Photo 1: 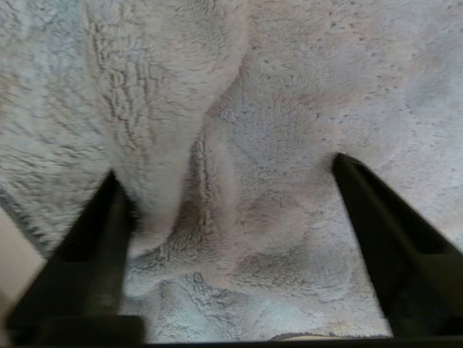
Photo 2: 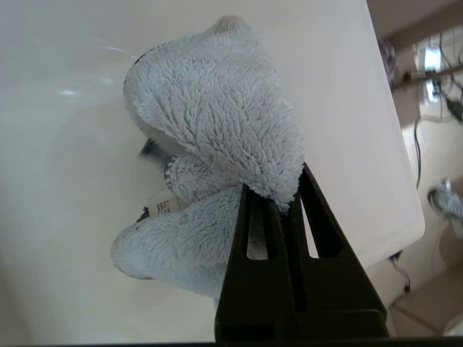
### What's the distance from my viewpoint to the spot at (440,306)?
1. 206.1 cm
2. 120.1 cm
2. 120.1 cm

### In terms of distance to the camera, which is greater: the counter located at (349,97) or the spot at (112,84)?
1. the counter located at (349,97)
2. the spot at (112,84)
1. the counter located at (349,97)

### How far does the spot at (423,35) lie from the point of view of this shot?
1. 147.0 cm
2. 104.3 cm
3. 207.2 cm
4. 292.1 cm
2. 104.3 cm

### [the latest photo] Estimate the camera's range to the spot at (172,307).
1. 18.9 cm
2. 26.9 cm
2. 26.9 cm

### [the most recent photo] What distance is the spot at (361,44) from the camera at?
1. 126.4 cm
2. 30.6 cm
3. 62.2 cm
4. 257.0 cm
2. 30.6 cm

